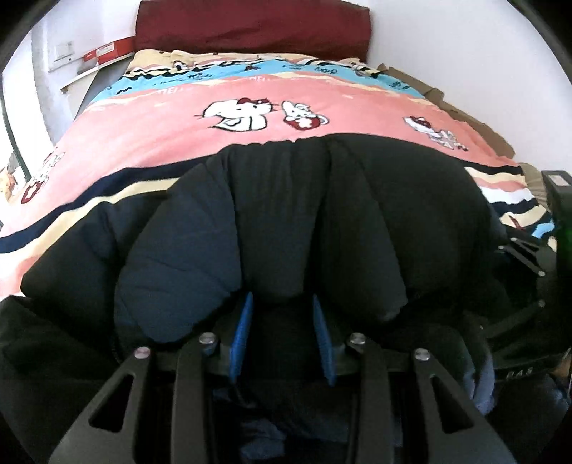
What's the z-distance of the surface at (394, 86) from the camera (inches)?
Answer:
31.0 in
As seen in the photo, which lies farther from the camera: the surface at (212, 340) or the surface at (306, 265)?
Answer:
the surface at (306, 265)
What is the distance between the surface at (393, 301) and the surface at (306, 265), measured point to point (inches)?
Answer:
2.0 in
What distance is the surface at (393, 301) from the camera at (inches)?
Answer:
3.9 in
